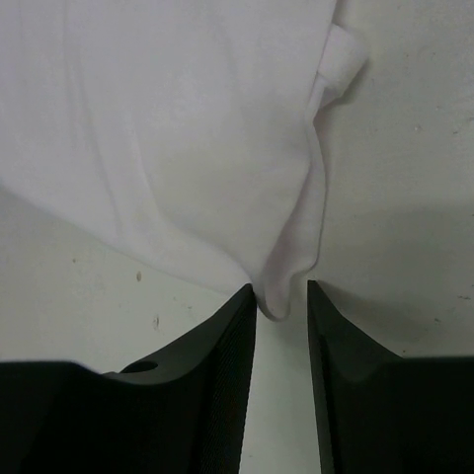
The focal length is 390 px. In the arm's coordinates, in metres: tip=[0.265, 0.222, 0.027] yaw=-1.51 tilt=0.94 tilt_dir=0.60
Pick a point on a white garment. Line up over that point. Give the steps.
White garment: pixel (146, 120)
Spot straight below the gripper: (292, 287)
Offset right in the picture ~ -0.087 m
Offset up in the picture ~ 0.075 m
Picture right, in the arm's axes = (cos(yaw), sin(yaw)) = (cos(-1.51), sin(-1.51)) = (0.061, -0.998)
Picture up, in the arm's axes = (-sin(yaw), cos(yaw)) = (0.998, 0.061)
Move = offset right * picture right + offset up * picture up = -0.087 * (0.061, -0.998) + 0.075 * (0.998, 0.061) = (0.070, 0.091) m
New position = tip + move = (0.265, 0.222) + (0.070, 0.091) = (0.335, 0.313) m
Distance to move = sqrt(0.070**2 + 0.091**2) = 0.115 m
Already lined up (within 0.02 m)? 0.115 >= 0.02, so no
